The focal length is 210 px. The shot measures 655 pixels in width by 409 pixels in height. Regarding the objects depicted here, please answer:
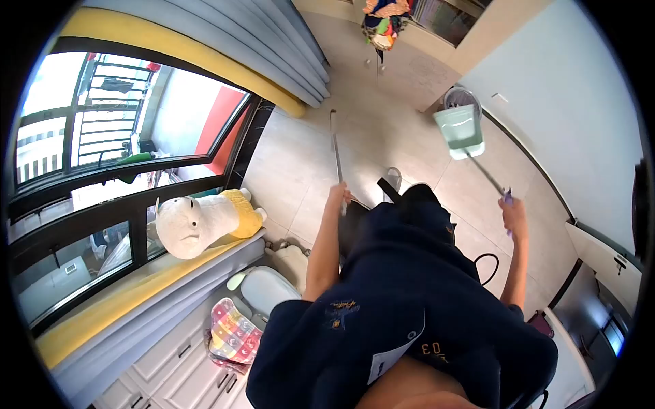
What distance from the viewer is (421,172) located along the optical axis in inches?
50.59

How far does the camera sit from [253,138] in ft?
5.15

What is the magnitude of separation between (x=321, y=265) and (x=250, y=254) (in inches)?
45.72

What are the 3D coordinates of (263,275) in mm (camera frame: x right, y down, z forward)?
(-407, 401, 1229)

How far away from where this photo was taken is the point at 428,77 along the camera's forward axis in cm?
70.7

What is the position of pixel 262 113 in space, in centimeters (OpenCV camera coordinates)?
(-52.3, -78.3, 148.7)

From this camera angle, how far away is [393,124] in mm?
1239

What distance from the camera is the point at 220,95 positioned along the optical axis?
4.918 ft

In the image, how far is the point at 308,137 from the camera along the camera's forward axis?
149.2 centimetres

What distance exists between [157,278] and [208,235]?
1.284 ft

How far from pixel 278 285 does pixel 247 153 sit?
1074 millimetres

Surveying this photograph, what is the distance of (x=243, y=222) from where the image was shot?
130.8 centimetres

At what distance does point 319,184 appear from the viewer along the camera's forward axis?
1569 millimetres

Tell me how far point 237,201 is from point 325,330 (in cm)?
121.1

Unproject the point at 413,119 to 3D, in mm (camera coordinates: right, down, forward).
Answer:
(553, -595, 1181)

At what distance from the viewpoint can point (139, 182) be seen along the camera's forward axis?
169.5cm

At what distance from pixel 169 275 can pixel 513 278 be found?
4.385ft

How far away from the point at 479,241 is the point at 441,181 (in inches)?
23.20
